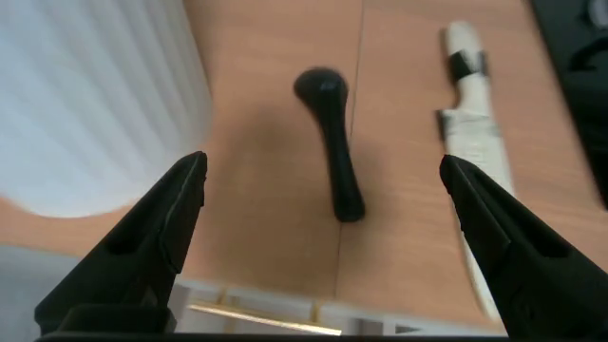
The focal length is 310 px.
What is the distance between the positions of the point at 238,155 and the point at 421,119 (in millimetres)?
188

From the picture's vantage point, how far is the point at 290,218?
247 millimetres

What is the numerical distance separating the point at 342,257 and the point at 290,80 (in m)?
0.193

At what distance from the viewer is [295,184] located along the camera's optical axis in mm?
264

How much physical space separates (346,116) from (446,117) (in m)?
0.098

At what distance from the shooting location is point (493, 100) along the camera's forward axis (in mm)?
348

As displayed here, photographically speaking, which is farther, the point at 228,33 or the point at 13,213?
the point at 228,33

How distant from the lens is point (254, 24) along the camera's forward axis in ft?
1.253

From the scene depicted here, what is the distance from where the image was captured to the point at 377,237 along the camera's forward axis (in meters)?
0.243

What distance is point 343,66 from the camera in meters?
0.357

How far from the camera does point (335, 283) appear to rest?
8.76 inches

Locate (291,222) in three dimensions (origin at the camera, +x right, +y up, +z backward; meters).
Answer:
(-0.008, -0.042, -0.245)

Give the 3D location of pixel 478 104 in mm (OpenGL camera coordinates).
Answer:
(179, 67, -313)

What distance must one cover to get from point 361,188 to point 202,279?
144 millimetres

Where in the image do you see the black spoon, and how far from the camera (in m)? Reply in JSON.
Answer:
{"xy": [331, 142], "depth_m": 0.266}

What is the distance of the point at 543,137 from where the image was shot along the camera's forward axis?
1.058ft

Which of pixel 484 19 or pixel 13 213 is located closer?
pixel 13 213
